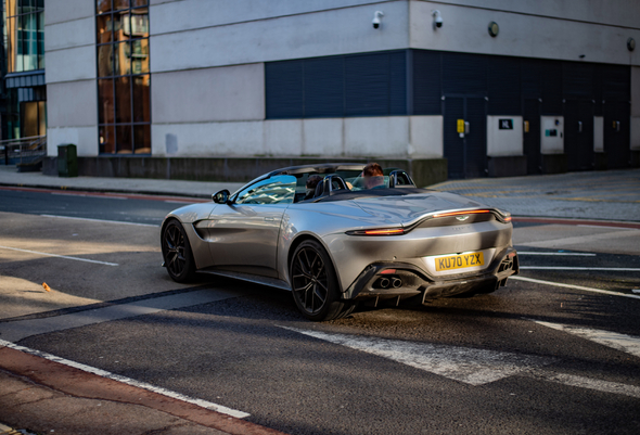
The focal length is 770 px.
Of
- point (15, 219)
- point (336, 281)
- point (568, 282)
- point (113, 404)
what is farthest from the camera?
point (15, 219)

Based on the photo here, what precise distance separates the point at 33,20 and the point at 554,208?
34.1 m

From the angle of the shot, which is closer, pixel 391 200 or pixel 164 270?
pixel 391 200

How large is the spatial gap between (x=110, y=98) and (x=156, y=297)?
27.1m

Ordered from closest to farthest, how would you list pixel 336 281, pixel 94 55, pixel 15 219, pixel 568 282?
pixel 336 281 → pixel 568 282 → pixel 15 219 → pixel 94 55

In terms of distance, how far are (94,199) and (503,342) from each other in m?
18.8

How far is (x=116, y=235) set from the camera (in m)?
12.9

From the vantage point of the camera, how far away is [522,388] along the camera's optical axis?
4.68 m

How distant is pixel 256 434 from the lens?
4.04 m

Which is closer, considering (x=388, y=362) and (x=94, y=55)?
(x=388, y=362)

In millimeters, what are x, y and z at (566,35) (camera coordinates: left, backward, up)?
(-8697, -26988, 6422)

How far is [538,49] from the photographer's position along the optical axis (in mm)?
26121

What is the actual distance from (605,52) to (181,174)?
16.8 meters

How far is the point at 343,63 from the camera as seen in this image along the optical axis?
24.5m

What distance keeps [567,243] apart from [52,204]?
13951 mm

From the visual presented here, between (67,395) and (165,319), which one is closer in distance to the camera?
(67,395)

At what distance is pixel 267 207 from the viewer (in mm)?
7405

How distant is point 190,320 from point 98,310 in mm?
1051

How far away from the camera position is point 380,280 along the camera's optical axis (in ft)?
19.9

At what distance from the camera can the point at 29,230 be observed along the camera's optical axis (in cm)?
1391

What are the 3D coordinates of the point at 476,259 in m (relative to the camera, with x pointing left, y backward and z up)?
(-1.32, -6.46, -0.36)

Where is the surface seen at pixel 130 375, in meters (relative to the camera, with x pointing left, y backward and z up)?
(1.28, -5.18, -1.07)

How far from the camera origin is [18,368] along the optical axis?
541 centimetres
